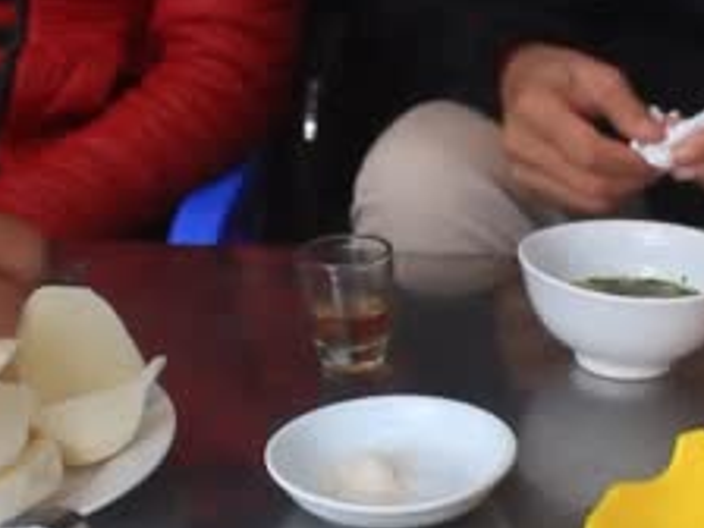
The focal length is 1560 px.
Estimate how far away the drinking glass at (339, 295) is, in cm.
115.3
